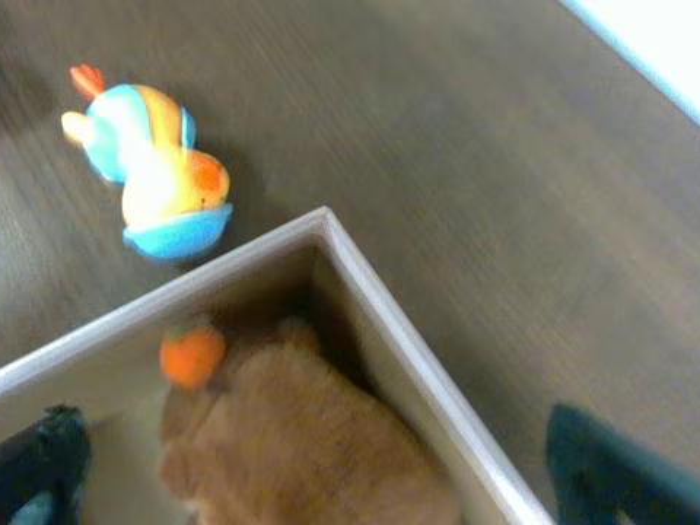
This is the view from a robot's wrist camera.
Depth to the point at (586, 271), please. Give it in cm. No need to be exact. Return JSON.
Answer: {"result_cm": 29}
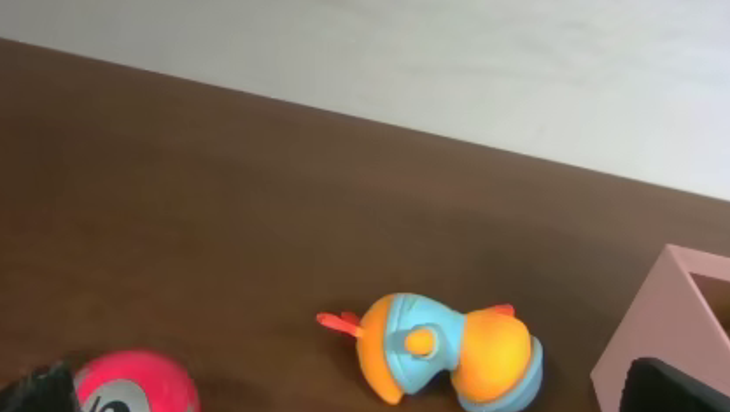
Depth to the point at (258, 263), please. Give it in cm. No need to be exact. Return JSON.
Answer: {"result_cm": 38}
